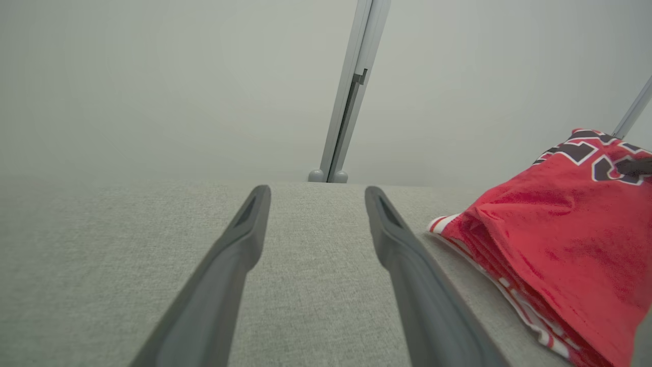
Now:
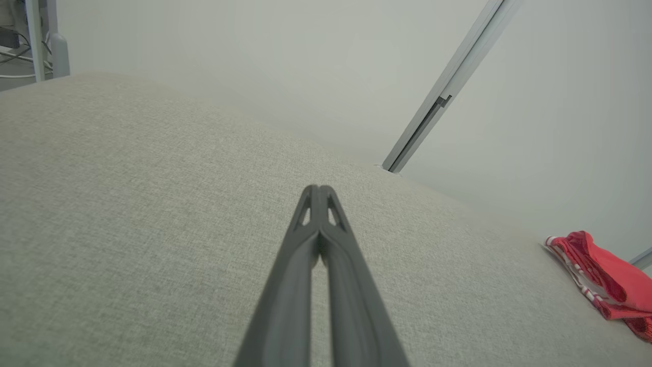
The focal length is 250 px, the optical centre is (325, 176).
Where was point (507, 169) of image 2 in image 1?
[450, 127]
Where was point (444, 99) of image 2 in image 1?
[360, 75]
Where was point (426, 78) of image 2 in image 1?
[331, 55]
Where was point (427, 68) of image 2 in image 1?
[328, 43]
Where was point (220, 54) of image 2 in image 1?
[58, 103]
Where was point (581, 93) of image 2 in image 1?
[497, 23]
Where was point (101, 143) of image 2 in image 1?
out of view
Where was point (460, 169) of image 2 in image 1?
[404, 143]
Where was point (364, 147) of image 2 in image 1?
[292, 156]
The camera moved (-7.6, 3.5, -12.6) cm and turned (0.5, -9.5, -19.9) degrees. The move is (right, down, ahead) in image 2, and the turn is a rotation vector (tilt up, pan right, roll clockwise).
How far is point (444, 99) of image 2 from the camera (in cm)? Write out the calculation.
Match in image 1: (360, 75)
Lens distortion: small
Without the rotation = (360, 75) rotated by (-0.5, 9.5, 19.9) degrees = (437, 99)
Parallax in x = 437 - 444 = -7 px, too small to triangulate
Depth by eye ~ 66.6 cm
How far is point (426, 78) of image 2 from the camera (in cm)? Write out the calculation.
Match in image 1: (331, 55)
Lens distortion: small
Without the rotation = (331, 55) rotated by (-0.5, 9.5, 19.9) degrees = (414, 71)
Parallax in x = 414 - 426 = -12 px
Pixels from centre = 414 - 325 = 89 px
Depth = (focal length * move right - pixels from centre * move ahead) / parallax = (250 * (-7.6) - 89 * (-12.6)) / (-12) = (-1900 - (-1121.4)) / (-12) = -778.6 / (-12) = 64.9 cm
